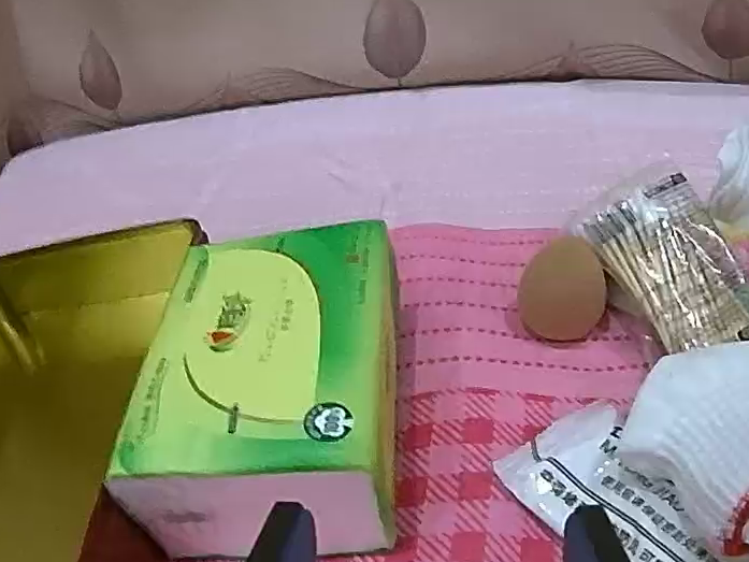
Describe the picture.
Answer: A tissue box, an egg, a packet of thin sticks, a white pouch and a gold-coloured container sit on pink patterned cloth, with dark gripper tips at the bottom edge.
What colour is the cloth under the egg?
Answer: The cloth is pink.
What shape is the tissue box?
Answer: A rectangular box
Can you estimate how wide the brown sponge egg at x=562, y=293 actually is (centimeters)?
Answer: 4
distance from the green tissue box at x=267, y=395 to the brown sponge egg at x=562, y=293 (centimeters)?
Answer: 15
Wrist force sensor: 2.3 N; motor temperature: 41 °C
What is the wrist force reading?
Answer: 2.3 N
